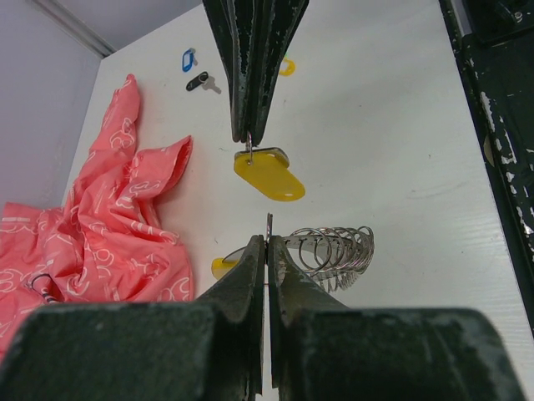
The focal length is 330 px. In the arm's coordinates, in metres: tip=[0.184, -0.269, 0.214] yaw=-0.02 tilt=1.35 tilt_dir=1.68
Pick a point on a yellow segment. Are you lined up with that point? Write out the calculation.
Yellow segment: at (268, 175)
Going straight down, the gripper lands at: (376, 295)
Error right in the picture ~ 0.009 m, ignoring height (the point only appears left of the landing spot because of the viewpoint)
Error up in the picture ~ 0.025 m
Picture right, in the arm's axes = (cos(yaw), sin(yaw)) = (cos(-0.02), sin(-0.02)) = (1.000, -0.020)
Picture up, in the arm's axes = (-sin(yaw), cos(yaw)) = (0.020, 1.000)
Move = error right * picture right + error up * picture up = 0.009 * (1.000, -0.020) + 0.025 * (0.020, 1.000) = (0.009, 0.025) m
New position = tip + move = (0.184, -0.269) + (0.009, 0.025) = (0.193, -0.244) m
Distance to move = sqrt(0.009**2 + 0.025**2) = 0.027 m
Lined up (within 0.02 m)? 0.027 >= 0.02, so no
